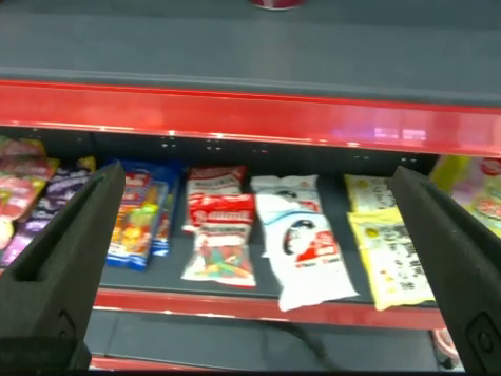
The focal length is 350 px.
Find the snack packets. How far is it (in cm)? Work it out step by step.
Pixel: (213, 228)
Endpoints: (218, 195), (218, 281)
Apparent size = 281 - 195 = 86 px
Physical size ≈ 16.6 cm
Distance = focal length · physical size / apparent size = 350 · 16.6 / 86 = 67.6 cm
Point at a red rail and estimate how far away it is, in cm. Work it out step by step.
Pixel: (235, 107)
Endpoints: (233, 140), (236, 93)
Apparent size = √((236 - 233)² + (140 - 93)²) = 47 px
Physical size ≈ 3.8 cm
Distance = focal length · physical size / apparent size = 350 · 3.8 / 47 = 28.3 cm
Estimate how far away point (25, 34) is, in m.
0.35
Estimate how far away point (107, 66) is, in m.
0.31
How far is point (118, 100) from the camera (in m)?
0.29
